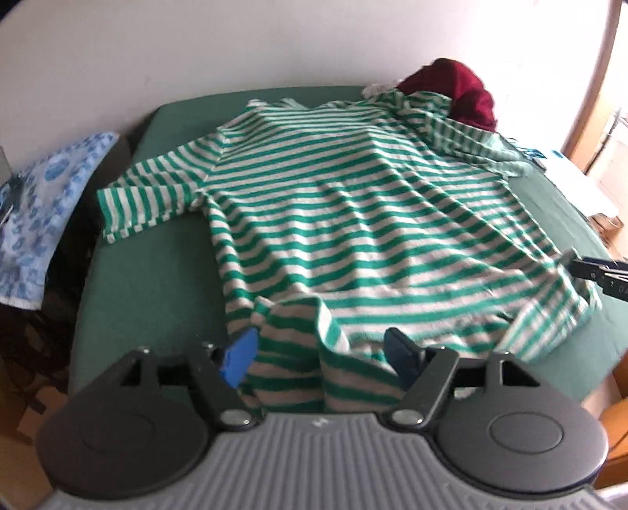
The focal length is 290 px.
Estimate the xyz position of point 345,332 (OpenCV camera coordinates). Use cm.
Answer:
(1.6, 5.8, 22.2)

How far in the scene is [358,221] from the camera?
0.311 metres

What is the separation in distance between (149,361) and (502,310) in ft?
0.947

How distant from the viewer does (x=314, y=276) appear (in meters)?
0.263

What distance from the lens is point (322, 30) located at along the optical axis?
1.822 ft

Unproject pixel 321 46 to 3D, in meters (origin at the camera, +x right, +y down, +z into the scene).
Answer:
(-0.010, -0.520, 0.588)

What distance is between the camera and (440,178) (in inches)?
15.47

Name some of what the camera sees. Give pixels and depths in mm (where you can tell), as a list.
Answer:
- dark red garment (463,90): 466 mm
- green-and-white striped short-sleeved shirt (353,220): 312 mm
- green-covered table (157,275): 251 mm
- blue-patterned cloth (39,204)

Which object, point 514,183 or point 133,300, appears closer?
point 133,300

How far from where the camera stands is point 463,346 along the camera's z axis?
22.2 centimetres

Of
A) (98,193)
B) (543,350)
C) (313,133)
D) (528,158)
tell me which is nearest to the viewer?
(543,350)

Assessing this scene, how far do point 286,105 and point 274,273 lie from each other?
1.152 ft

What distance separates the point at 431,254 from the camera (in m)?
0.288

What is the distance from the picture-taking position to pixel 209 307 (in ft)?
0.773

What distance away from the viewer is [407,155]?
0.399 meters

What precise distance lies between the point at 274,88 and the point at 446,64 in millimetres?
404

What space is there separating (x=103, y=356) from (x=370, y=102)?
1.822 ft

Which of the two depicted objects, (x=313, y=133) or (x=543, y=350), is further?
(x=313, y=133)
